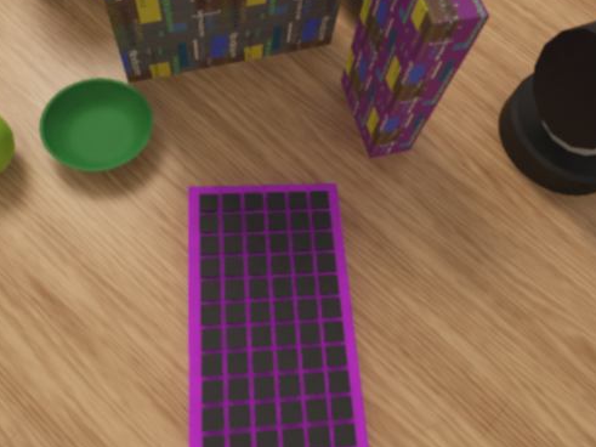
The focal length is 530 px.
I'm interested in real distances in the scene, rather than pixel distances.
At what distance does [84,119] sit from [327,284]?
26.3 centimetres

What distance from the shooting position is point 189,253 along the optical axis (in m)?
0.434

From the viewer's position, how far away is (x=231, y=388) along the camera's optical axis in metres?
0.395

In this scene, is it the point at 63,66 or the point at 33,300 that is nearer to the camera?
the point at 33,300

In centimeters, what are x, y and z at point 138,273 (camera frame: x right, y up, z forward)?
(-13.0, -4.1, 43.7)

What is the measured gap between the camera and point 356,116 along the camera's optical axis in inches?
20.13

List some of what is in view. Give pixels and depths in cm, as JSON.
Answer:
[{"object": "keyboard", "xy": [272, 352], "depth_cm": 40.8}, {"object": "bowl", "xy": [96, 124], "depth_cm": 48.0}, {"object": "box", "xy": [409, 37], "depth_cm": 37.5}]

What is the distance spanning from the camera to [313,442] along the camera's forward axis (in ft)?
1.271

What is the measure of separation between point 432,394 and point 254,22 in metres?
0.356

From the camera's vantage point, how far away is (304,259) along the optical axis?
44.0 cm

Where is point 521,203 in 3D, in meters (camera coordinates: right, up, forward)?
(0.211, 0.019, 0.503)

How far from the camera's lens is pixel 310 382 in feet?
1.323

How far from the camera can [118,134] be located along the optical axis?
0.479 metres

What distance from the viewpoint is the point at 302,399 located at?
401 mm

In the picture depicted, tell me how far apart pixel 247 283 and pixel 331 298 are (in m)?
0.069

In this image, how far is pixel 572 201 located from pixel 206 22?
37.8 cm
